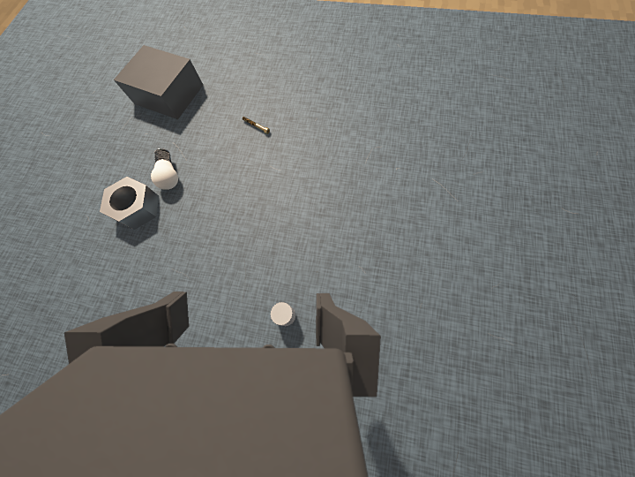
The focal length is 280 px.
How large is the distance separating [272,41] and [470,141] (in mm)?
251

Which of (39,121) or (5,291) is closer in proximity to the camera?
(5,291)

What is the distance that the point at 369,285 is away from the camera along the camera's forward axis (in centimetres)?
23.2

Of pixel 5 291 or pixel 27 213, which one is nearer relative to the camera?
pixel 5 291

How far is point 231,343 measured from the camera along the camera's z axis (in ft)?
0.735

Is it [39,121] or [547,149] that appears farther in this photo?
[39,121]

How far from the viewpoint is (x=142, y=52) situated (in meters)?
0.297

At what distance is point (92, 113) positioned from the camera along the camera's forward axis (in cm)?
31.5

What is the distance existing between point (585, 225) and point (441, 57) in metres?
0.218

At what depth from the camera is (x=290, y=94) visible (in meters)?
0.306

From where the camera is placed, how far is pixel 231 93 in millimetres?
312

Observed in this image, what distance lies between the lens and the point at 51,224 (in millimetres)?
271

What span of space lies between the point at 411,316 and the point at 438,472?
0.327 ft

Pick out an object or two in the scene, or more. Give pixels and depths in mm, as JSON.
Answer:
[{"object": "cap", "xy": [282, 314], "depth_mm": 211}, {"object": "nut", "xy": [123, 198], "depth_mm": 266}, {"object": "bolt", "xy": [257, 125], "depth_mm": 289}, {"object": "bulb", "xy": [163, 170], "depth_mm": 257}, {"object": "block", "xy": [160, 81], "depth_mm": 282}]

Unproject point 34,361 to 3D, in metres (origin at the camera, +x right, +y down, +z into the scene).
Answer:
(-0.228, 0.099, 0.229)

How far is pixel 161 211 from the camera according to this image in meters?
0.268

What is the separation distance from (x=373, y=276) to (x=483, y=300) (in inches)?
3.41

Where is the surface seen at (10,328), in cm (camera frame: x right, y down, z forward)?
(-25.9, 7.5, 24.0)
